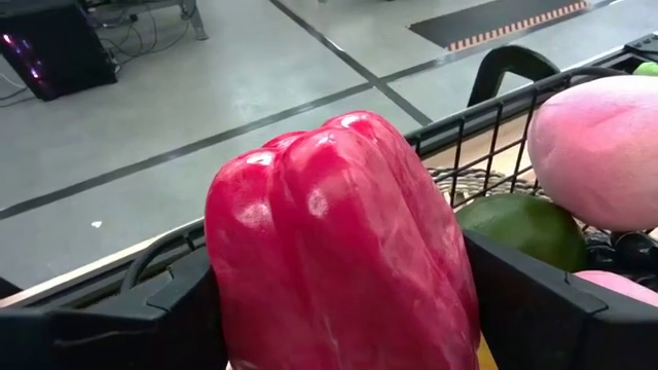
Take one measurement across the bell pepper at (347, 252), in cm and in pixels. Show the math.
Physical size: about 6.3 cm
Endpoints: (216, 278), (460, 231)
Apparent size = sqrt((460 - 216)^2 + (278 - 231)^2) = 248 px
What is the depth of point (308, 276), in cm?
7.2
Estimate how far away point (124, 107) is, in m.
1.905
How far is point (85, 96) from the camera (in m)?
2.017
